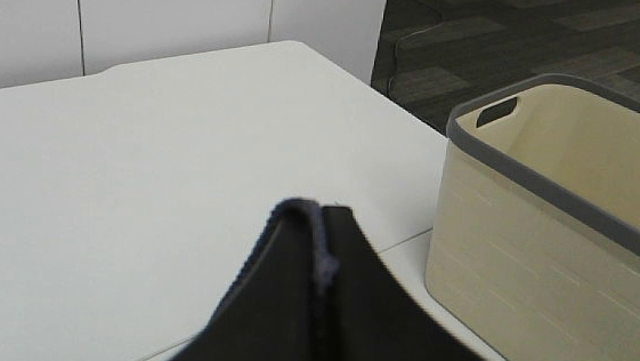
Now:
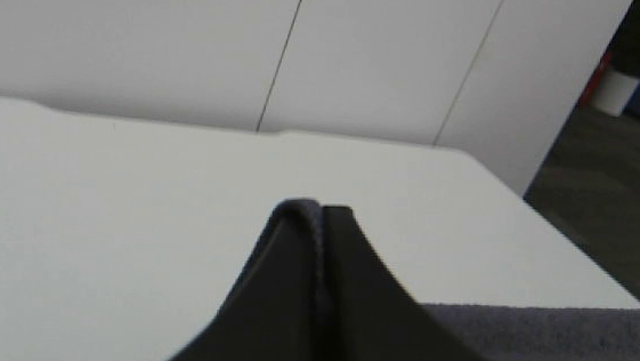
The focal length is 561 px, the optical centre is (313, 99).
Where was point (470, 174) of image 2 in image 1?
[297, 57]
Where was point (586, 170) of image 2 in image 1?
[466, 17]
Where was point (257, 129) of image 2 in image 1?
[84, 73]
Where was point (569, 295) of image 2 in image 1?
[369, 135]
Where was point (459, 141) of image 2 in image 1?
[291, 29]
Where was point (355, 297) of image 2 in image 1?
on the gripper
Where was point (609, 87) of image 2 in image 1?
out of view
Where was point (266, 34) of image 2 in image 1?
out of view
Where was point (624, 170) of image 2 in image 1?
[501, 7]
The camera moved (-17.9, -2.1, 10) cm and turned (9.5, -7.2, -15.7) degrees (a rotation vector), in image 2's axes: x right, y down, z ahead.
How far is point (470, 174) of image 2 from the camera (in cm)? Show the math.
In image 1: (297, 57)
Lens distortion: small
Without the rotation = (297, 57) rotated by (-9.5, 7.2, 15.7) degrees = (366, 156)
Disparity in x = 366 - 470 = -104 px
Pixels from centre = 366 - 313 = 53 px
Depth = (focal length × move right - pixels from centre × move ahead) / disparity = (561 × (-17.9) - 53 × 10) / (-104) = (-10041.9 - 530) / (-104) = -10571.9 / (-104) = 101.7 cm
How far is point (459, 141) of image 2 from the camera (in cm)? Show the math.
In image 1: (291, 29)
Lens distortion: small
Without the rotation = (291, 29) rotated by (-9.5, 7.2, 15.7) degrees = (368, 128)
Disparity in x = 368 - 459 = -91 px
Pixels from centre = 368 - 313 = 55 px
Depth = (focal length × move right - pixels from centre × move ahead) / disparity = (561 × (-17.9) - 55 × 10) / (-91) = (-10041.9 - 550) / (-91) = -10591.9 / (-91) = 116.4 cm
